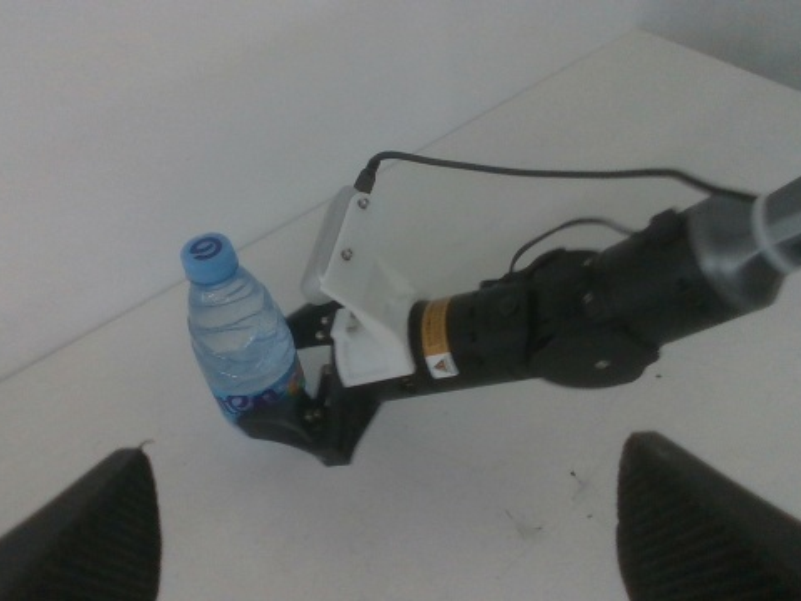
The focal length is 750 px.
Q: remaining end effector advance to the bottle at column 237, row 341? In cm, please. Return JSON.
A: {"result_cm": 33.4}
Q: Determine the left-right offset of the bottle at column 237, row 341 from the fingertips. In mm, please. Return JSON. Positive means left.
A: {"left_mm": 84}
